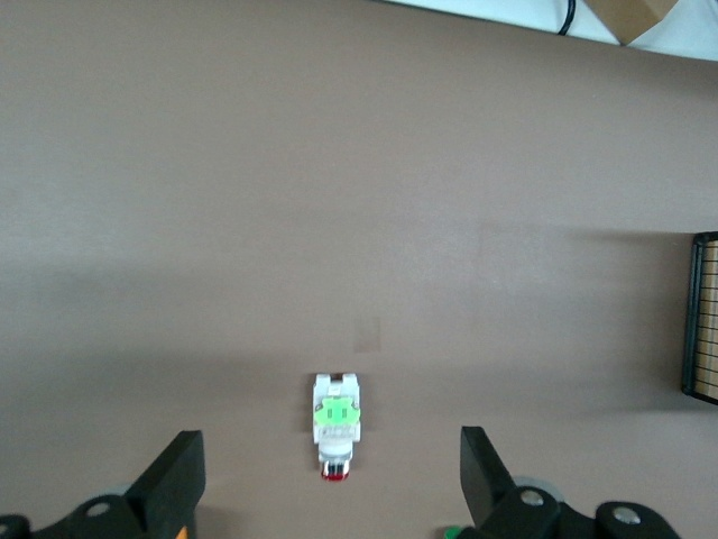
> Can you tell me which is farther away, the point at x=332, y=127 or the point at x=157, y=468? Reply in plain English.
The point at x=332, y=127 is the more distant one.
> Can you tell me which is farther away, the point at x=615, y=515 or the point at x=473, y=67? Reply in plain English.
The point at x=473, y=67 is the more distant one.
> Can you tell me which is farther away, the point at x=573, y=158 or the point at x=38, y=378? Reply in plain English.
The point at x=573, y=158 is the more distant one.
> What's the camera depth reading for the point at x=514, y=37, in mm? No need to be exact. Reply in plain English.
Depth: 386 mm.
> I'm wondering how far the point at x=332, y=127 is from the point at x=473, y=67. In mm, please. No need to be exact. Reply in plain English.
Around 138 mm, point to point.
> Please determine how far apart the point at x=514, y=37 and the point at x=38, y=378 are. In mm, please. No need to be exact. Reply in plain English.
Estimated: 487 mm.
